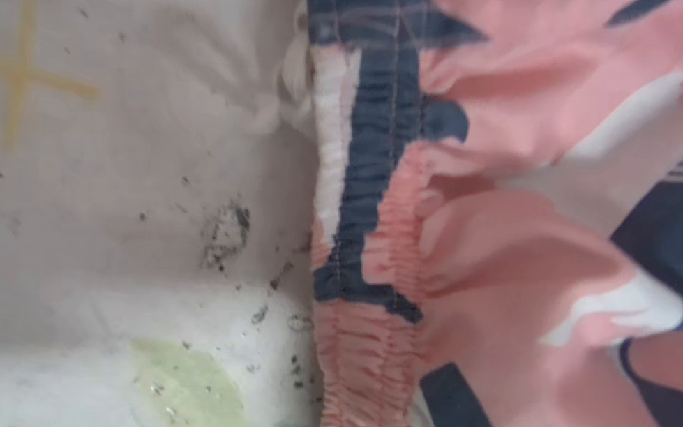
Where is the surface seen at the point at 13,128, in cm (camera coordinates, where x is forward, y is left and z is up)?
(10.3, 7.6, 1.8)

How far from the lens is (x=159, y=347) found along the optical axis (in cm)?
12.3

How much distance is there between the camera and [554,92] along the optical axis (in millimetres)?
123

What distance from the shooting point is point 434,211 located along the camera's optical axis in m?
0.124

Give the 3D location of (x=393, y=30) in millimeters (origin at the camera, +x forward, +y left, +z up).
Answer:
(109, -11, 38)

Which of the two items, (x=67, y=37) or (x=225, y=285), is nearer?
(x=67, y=37)

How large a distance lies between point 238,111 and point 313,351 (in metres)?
0.069

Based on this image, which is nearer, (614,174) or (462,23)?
(462,23)

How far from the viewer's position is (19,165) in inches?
4.11

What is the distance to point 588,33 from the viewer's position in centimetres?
12.2

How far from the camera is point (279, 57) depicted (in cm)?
12.3

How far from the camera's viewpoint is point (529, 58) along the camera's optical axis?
0.393 ft

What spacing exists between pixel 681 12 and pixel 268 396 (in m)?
0.143

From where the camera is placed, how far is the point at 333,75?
0.109 m

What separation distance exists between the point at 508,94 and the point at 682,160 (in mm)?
52

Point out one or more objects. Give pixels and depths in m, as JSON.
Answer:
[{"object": "waistband", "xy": [365, 410], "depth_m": 0.122}]

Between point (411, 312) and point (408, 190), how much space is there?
0.097 feet
